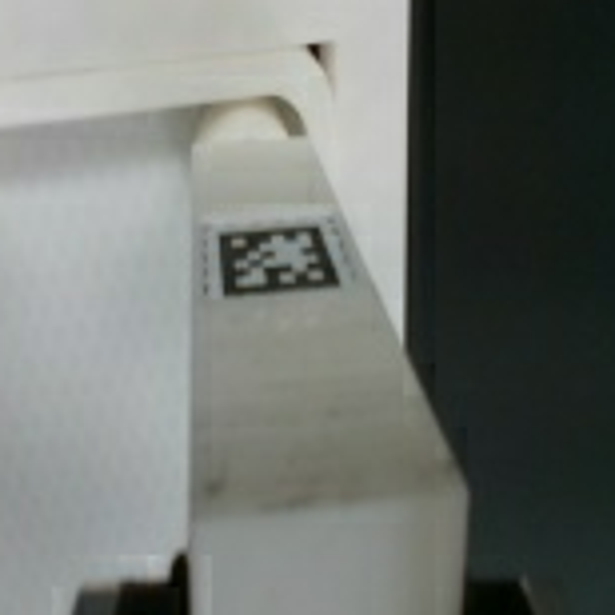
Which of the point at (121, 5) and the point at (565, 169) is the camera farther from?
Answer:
The point at (565, 169) is more distant.
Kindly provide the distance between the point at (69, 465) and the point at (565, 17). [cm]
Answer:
My estimate is 19 cm.
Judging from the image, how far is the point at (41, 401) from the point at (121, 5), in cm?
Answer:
Roughly 9 cm in a straight line.
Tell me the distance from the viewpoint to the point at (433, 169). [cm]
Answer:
About 21 cm from the camera.
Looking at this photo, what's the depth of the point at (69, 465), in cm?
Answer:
Around 21 cm.
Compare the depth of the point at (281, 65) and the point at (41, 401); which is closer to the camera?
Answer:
The point at (281, 65) is nearer the lens.
